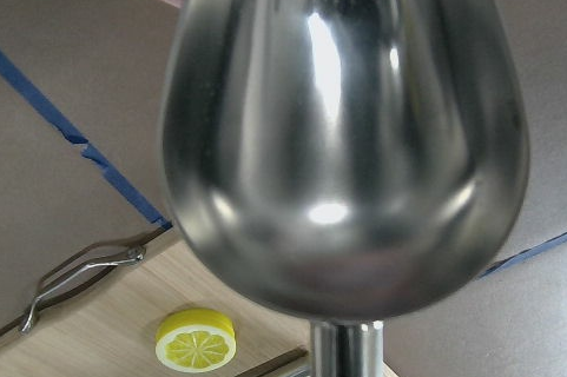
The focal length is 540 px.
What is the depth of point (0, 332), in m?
0.417
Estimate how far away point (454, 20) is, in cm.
9.5
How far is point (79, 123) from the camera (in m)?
0.313
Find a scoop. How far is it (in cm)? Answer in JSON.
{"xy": [345, 136], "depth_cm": 9.1}
